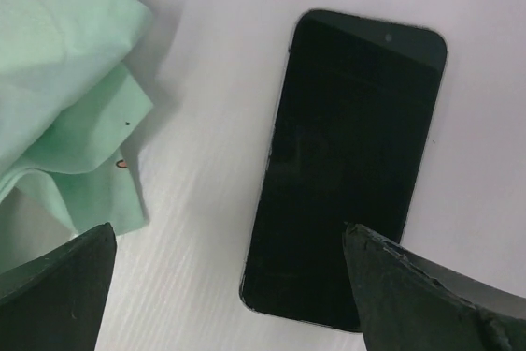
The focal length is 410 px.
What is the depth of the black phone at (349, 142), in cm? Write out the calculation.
True size ~ 14.5 cm
Opposite edges: (311, 322), (375, 20)
Apparent size = sqrt((375 - 311)**2 + (322 - 20)**2) = 309 px
Distance = focal length * true size / apparent size = 410 * 14.5 / 309 = 19.2 cm
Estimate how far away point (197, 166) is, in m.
0.200
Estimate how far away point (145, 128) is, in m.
0.200
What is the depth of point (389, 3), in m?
0.189
